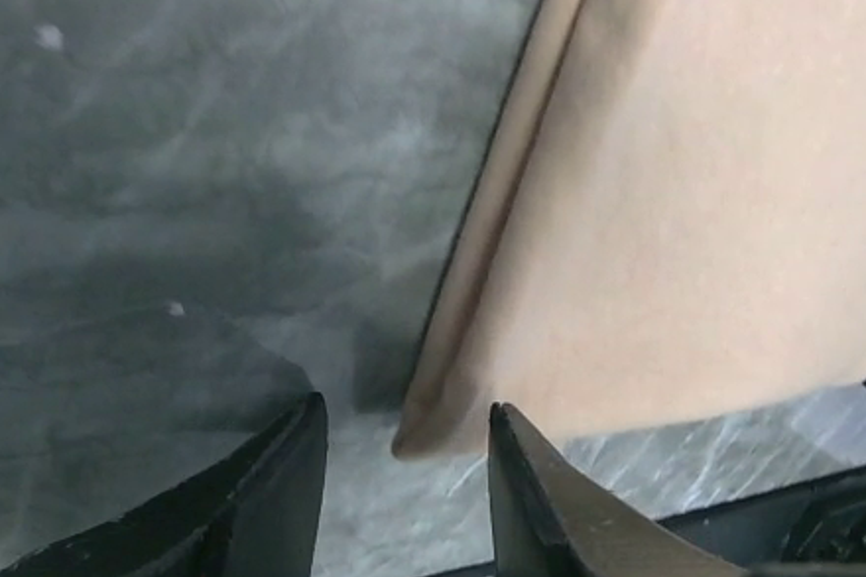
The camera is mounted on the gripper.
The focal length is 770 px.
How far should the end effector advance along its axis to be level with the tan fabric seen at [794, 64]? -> approximately 6.9 cm
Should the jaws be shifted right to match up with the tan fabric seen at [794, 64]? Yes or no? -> yes
